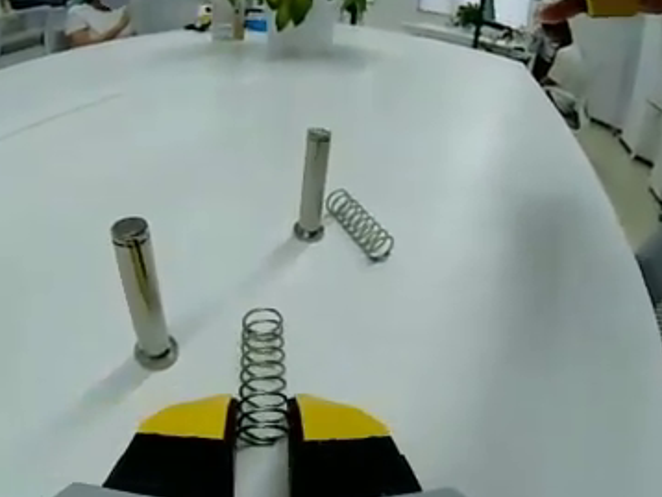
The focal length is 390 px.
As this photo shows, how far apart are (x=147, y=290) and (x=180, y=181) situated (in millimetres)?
152

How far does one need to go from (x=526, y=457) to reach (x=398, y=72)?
0.69 meters

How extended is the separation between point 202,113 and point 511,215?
30.6cm

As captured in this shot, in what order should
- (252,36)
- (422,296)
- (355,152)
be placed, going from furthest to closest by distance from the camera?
(252,36)
(355,152)
(422,296)

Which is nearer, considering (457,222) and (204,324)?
(204,324)

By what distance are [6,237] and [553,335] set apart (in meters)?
0.30

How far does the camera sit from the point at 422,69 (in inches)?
29.58

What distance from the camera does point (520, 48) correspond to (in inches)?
105.96

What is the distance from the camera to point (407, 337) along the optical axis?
0.530 ft

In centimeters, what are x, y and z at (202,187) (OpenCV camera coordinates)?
(-8.4, -4.0, 24.4)

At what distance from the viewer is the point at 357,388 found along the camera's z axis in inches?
5.43

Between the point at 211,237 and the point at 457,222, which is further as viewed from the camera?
the point at 457,222

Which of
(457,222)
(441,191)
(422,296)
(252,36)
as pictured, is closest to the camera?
(422,296)

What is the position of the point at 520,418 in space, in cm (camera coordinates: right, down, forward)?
(7.6, 6.7, 13.0)

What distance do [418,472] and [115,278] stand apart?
153 millimetres

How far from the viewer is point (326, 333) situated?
159 mm

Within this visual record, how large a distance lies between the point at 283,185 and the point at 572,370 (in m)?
0.20

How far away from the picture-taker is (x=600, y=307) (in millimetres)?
188

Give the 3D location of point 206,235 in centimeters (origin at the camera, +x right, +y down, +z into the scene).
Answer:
(-6.6, -0.7, 20.1)

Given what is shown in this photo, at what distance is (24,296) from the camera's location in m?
0.14

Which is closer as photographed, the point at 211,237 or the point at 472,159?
the point at 211,237

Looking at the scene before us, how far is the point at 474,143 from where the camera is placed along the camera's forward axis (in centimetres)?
38.4

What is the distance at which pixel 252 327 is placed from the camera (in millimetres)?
155
